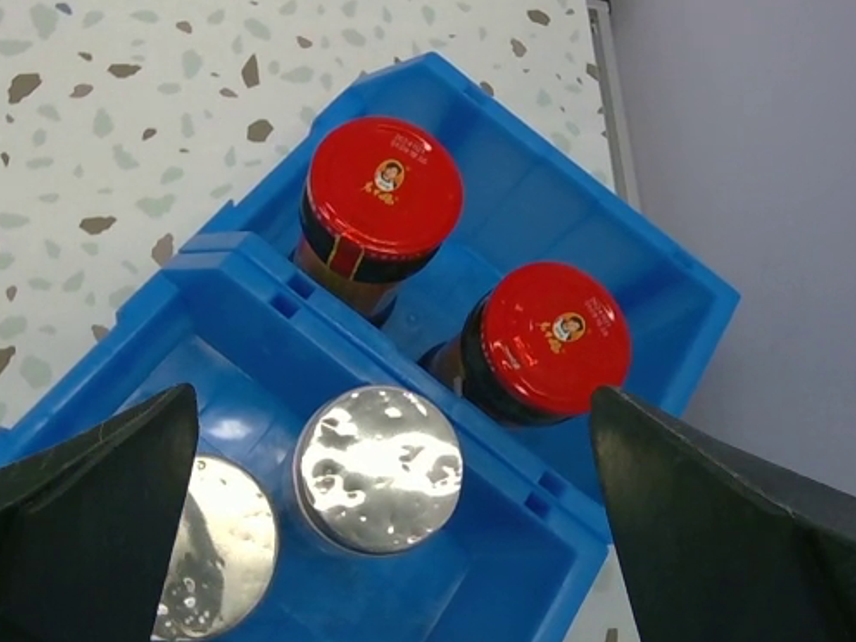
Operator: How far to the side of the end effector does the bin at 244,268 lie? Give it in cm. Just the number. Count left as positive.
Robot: 6.3
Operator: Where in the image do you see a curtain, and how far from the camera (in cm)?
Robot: not in frame
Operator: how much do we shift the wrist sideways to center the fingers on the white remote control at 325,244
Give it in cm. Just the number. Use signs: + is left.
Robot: not in frame
